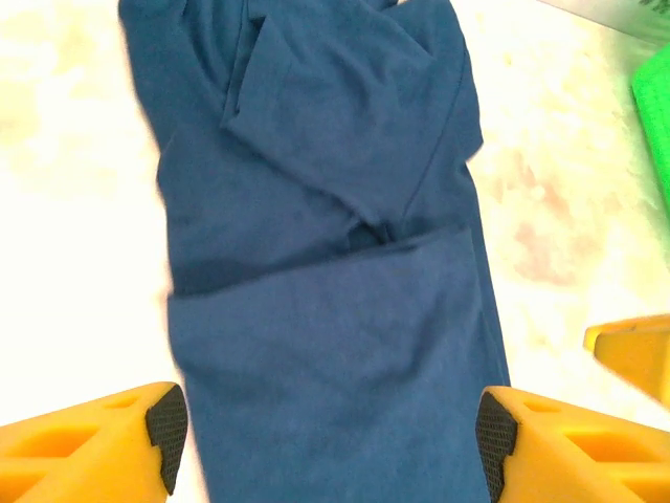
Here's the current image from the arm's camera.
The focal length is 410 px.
Determine whether the point at (464, 375) is located at a distance greater than 69 centimeters from the camera.
(1) Yes
(2) No
-> (2) No
For this image, determine the depth of the point at (350, 136).
(1) 46.6 centimeters
(2) 27.6 centimeters
-> (2) 27.6 centimeters
Are the camera and the point at (327, 347) separated by more than 50 centimeters?
(1) Yes
(2) No
-> (2) No
What's the distance between the point at (131, 28) and the point at (623, 93)?
(1) 104.7 centimeters
(2) 49.6 centimeters
-> (2) 49.6 centimeters
How far is the point at (131, 28) from where the picture was taken?
(1) 37.3 centimeters
(2) 24.4 centimeters
-> (2) 24.4 centimeters
I want to know how far the point at (623, 93) is from the camera.
(1) 45.4 centimeters
(2) 12.5 centimeters
(3) 23.8 centimeters
-> (1) 45.4 centimeters
Depth of the point at (209, 204) from the viewer?
(1) 11.1 centimeters
(2) 47.9 centimeters
(3) 5.4 centimeters
(4) 23.1 centimeters
-> (4) 23.1 centimeters
